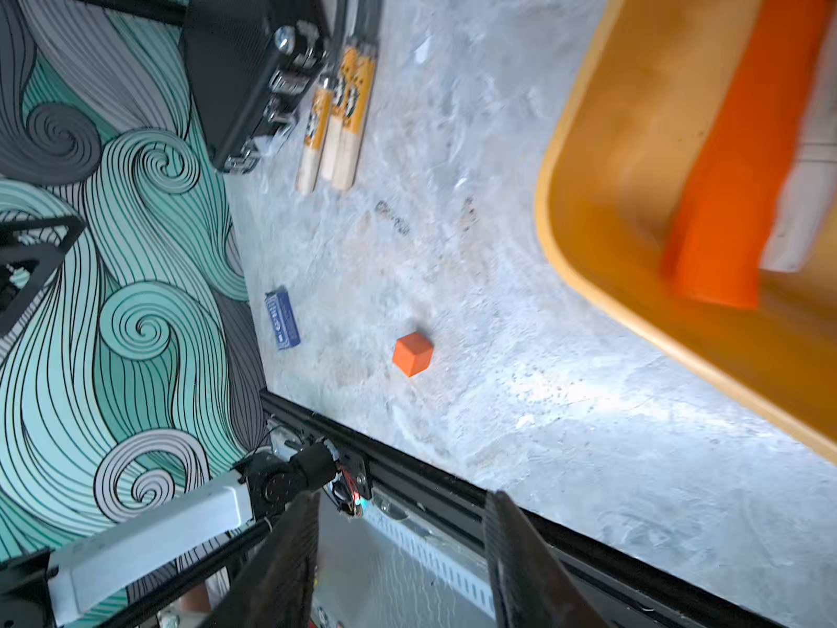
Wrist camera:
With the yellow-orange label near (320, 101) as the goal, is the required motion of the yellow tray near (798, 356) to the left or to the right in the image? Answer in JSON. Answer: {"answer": "left"}
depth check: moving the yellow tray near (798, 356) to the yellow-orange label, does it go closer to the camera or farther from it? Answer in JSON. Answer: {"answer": "farther"}
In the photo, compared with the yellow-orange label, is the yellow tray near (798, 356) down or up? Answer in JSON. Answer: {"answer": "down"}
